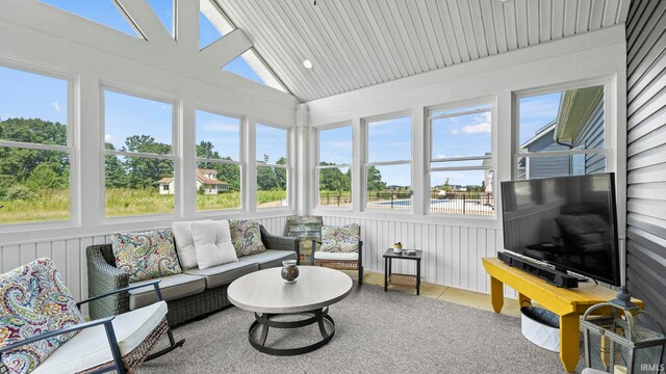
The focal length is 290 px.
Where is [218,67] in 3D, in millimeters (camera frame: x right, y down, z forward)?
(-1641, -1716, 4117)

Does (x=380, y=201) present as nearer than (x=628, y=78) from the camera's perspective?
No

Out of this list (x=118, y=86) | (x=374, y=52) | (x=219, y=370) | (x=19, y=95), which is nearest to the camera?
(x=219, y=370)

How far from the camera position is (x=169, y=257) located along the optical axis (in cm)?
307

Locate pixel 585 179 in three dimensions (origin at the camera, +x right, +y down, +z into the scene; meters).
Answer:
(1.94, -0.06, 2.22)

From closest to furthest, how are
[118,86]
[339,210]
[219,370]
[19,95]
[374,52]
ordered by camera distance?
[219,370]
[19,95]
[118,86]
[374,52]
[339,210]

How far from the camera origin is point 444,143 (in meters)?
4.09

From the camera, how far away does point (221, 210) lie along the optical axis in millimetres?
4277

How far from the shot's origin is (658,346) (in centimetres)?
124

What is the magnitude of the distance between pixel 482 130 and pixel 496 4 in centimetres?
142

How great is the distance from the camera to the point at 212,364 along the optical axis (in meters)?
2.18

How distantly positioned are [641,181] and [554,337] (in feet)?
4.90

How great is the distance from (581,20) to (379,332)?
3.72 metres

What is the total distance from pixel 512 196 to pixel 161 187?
4081mm

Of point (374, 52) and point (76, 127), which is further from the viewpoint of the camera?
point (374, 52)

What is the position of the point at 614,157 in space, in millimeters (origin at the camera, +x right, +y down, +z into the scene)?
(2878, -303, 2949)

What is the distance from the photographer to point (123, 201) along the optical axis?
10.8 ft

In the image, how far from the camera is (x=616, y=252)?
1.99 metres

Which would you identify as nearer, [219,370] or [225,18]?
[219,370]

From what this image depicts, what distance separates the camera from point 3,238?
2488mm

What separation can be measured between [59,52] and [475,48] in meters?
4.46

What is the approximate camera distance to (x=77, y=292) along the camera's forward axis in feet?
9.39

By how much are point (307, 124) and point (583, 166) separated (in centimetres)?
404
